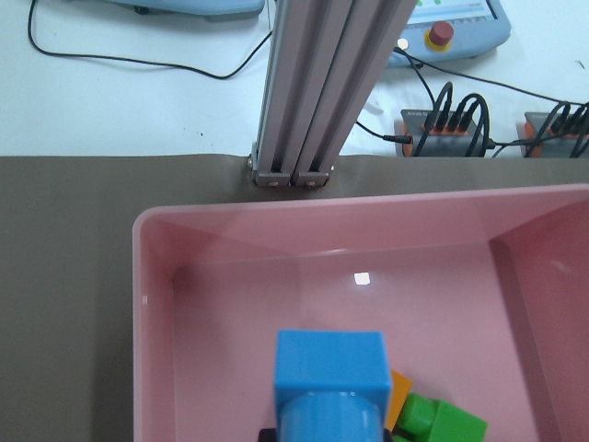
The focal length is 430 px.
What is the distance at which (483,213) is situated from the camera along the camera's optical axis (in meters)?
0.324

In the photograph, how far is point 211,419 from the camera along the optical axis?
12.14 inches

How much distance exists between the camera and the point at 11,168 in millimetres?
345

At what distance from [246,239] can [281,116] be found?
0.091 m

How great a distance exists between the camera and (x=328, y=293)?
0.353 meters

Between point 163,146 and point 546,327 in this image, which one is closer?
point 546,327

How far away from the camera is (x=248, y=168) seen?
375mm

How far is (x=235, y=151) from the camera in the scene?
1.657ft

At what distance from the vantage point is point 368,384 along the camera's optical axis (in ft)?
0.430

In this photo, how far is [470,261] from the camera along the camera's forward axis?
384 mm

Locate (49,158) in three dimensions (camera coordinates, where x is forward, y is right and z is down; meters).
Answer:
(0.353, -0.203, -0.053)

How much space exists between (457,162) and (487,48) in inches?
10.35

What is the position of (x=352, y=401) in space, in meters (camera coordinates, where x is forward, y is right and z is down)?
(0.130, 0.018, 0.054)

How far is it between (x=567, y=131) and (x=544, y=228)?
0.262 m

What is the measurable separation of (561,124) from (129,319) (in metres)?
0.546

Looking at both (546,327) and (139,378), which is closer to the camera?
(139,378)

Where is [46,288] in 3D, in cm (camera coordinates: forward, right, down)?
(32.0, -18.6, 4.9)

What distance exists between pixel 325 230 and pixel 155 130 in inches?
11.23

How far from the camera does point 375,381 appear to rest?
132 mm

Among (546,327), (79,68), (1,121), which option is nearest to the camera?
(546,327)

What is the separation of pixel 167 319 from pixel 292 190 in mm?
149

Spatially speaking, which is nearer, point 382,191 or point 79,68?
point 382,191

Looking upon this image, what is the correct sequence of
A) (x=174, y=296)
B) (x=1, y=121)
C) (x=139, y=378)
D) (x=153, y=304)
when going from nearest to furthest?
(x=139, y=378) < (x=153, y=304) < (x=174, y=296) < (x=1, y=121)
